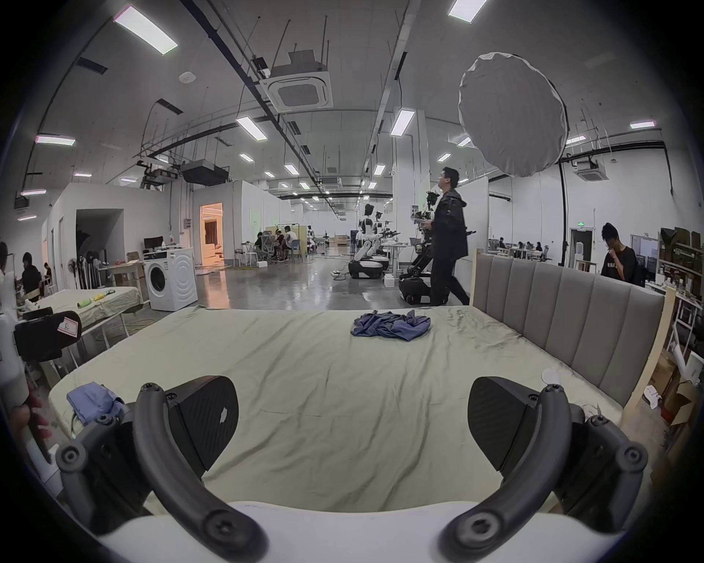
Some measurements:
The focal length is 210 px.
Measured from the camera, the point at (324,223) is 797cm away.
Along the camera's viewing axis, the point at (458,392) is 49cm out.
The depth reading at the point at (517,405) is 6cm.
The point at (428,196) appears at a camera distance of 261cm.
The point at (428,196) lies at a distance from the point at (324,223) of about 587cm.
